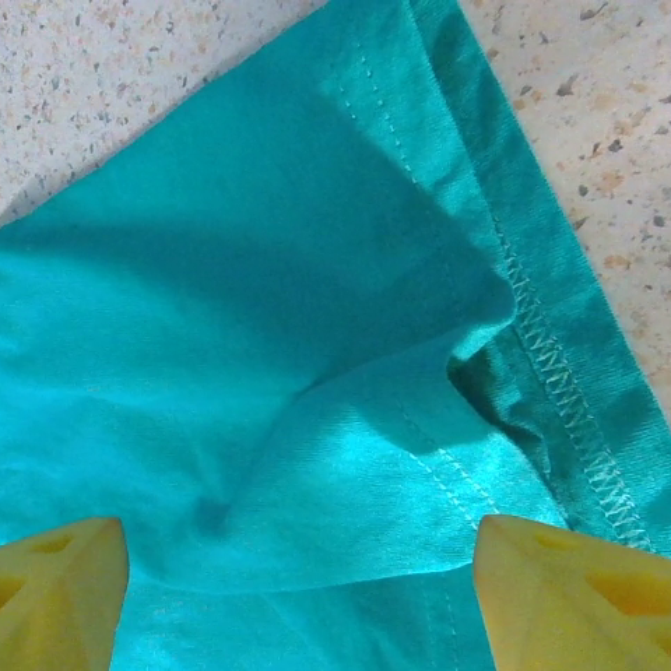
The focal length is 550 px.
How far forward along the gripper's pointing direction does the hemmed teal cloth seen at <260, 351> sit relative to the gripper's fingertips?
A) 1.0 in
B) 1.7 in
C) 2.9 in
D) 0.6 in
B
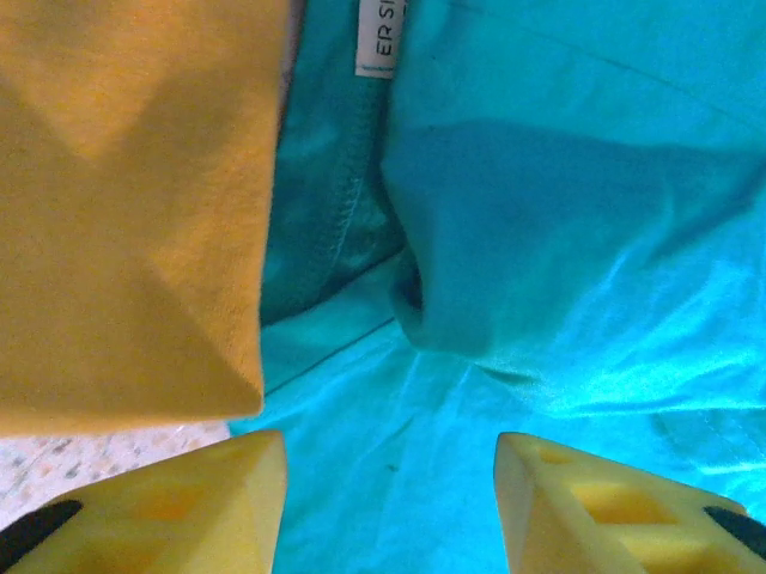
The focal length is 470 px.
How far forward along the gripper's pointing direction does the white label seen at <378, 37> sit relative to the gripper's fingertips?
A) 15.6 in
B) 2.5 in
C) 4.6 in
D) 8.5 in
B
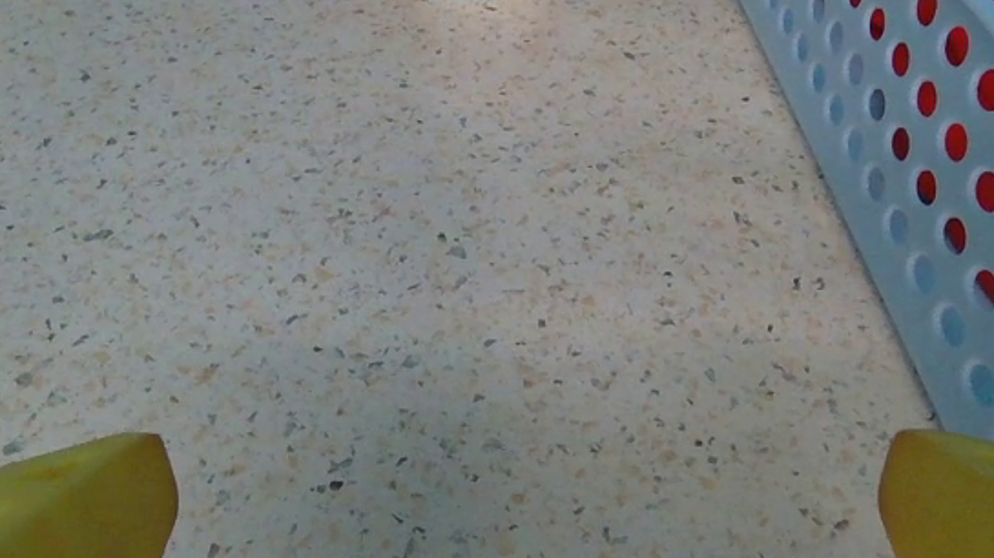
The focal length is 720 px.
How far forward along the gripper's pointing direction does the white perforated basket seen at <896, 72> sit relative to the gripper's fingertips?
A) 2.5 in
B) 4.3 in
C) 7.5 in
B
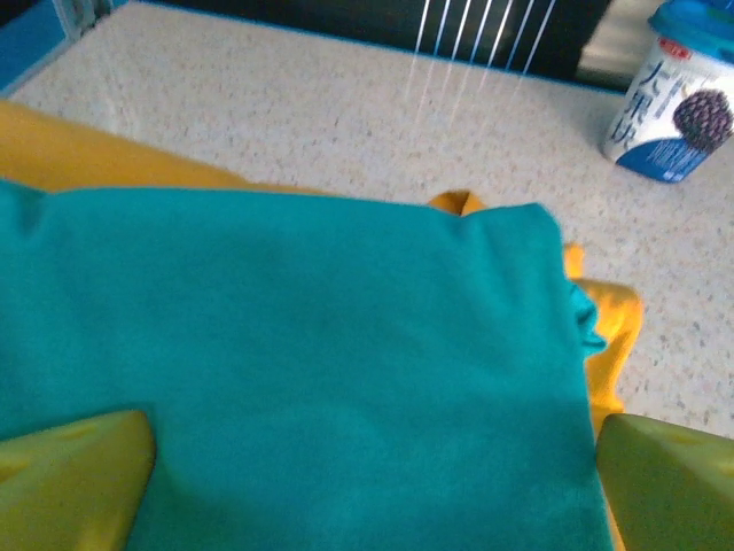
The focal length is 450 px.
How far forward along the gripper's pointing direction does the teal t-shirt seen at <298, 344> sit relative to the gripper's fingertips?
0.5 in
